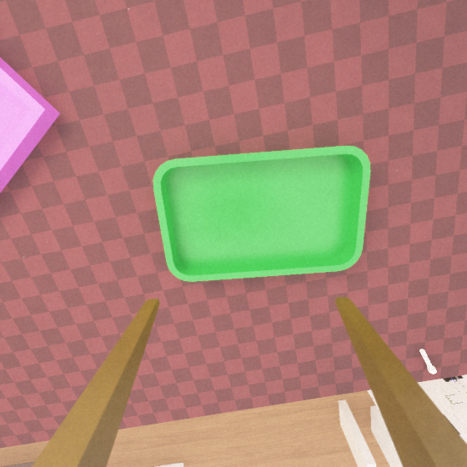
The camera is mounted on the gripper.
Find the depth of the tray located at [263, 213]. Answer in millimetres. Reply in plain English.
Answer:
The tray located at [263, 213] has a depth from the camera of 208 mm.
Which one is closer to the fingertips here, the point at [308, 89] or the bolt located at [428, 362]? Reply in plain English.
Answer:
Of the bolt located at [428, 362] and the point at [308, 89], the fingertips are closer to the point at [308, 89].
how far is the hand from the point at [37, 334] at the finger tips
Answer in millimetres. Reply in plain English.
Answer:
Measured at the fingertips, my distance to the point at [37, 334] is 268 mm.
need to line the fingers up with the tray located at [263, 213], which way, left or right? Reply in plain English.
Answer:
Aligning the TCP with the tray located at [263, 213] requires a shift to the right.
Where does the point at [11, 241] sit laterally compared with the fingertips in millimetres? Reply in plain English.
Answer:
The lateral shift required before the jaws line up with the point at [11, 241] is 219 mm to the left.
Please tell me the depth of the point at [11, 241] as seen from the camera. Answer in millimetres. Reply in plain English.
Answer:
The distance between the camera and the point at [11, 241] comes out to 217 mm.
